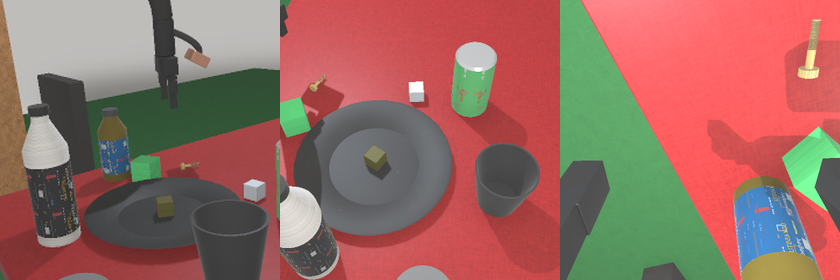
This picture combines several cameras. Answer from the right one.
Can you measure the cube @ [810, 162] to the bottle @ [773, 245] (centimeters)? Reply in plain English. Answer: Just about 7.2 cm.
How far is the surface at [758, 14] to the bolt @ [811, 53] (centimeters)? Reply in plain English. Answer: Roughly 4.6 cm in a straight line.
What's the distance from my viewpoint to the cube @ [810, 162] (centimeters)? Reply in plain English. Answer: Around 20.9 cm.
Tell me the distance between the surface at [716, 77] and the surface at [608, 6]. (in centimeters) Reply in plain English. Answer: About 9.2 cm.
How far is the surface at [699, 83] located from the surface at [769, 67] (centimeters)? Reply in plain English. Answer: ~5.6 cm
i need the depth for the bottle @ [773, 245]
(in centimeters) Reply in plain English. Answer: 18.9 cm.
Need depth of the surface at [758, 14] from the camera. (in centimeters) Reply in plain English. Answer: Roughly 18.3 cm from the viewpoint.
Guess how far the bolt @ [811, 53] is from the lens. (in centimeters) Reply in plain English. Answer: I'd estimate 18.6 cm.
